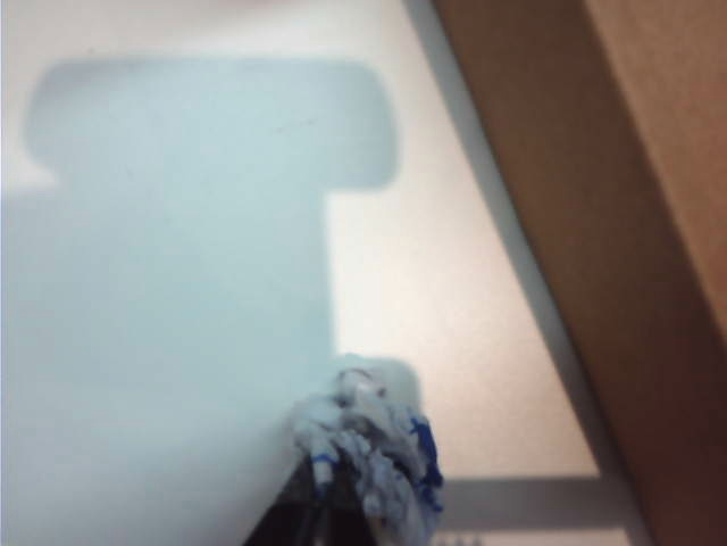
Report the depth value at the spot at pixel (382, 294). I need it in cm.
12.2 cm
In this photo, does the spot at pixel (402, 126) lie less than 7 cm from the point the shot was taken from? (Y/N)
N
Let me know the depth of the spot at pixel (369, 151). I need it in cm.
12.1 cm
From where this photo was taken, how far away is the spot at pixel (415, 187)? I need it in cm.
12.1 cm
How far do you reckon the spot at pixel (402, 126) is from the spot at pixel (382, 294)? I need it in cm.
3.9 cm
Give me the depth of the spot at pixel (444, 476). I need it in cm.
12.5 cm
